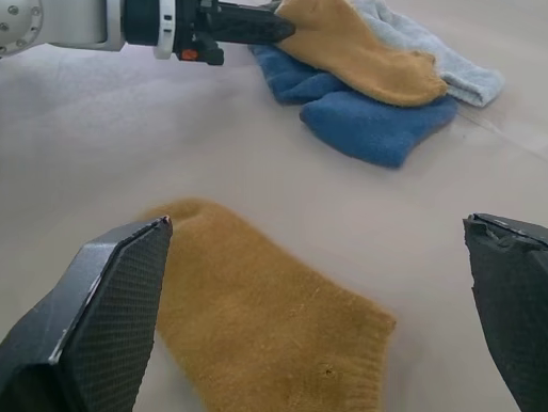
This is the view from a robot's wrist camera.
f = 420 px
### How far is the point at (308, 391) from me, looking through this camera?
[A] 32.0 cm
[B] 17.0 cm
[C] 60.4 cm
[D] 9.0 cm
[B] 17.0 cm

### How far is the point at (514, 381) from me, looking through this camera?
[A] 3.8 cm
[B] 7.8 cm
[B] 7.8 cm

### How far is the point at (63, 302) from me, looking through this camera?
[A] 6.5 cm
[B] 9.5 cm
[A] 6.5 cm

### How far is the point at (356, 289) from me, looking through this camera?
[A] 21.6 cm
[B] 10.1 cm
[A] 21.6 cm

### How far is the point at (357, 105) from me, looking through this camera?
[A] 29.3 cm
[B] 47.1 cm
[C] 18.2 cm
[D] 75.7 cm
[A] 29.3 cm

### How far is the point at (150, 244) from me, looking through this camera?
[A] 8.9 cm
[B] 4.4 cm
[A] 8.9 cm

